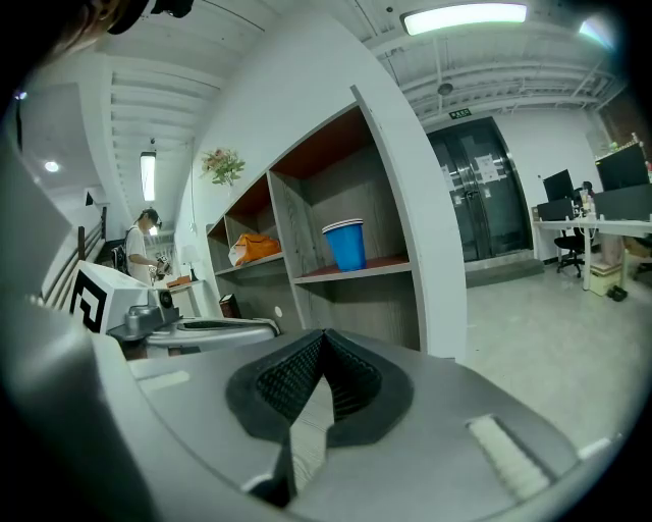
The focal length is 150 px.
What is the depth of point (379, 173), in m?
0.317
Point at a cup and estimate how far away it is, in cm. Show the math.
Pixel: (346, 245)
Opposite edges: (341, 221), (349, 271)
Span in pixels = sqrt((349 - 341)^2 + (271 - 221)^2) = 51 px
Actual span: about 8.3 cm
Depth = focal length * actual span / span in pixels = 150 * 8.3 / 51 = 24.4 cm
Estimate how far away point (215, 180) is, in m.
0.533
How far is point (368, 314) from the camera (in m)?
0.385
